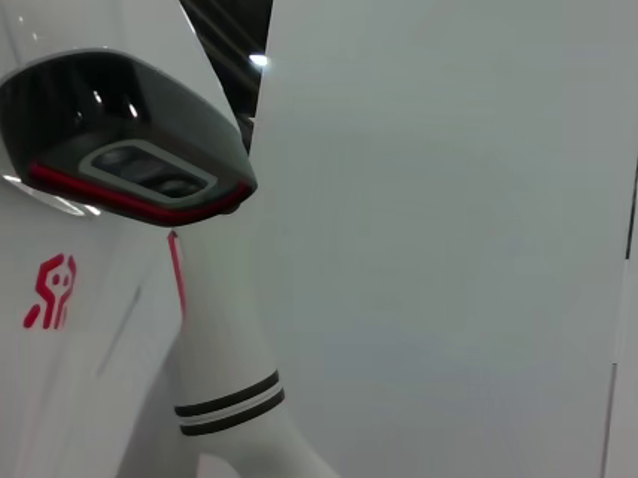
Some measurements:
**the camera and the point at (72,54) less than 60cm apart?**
Yes

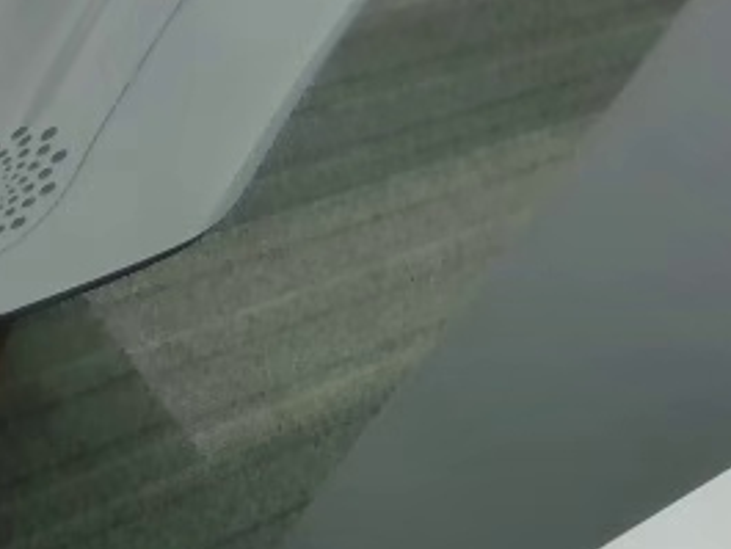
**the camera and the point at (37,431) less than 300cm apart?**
Yes

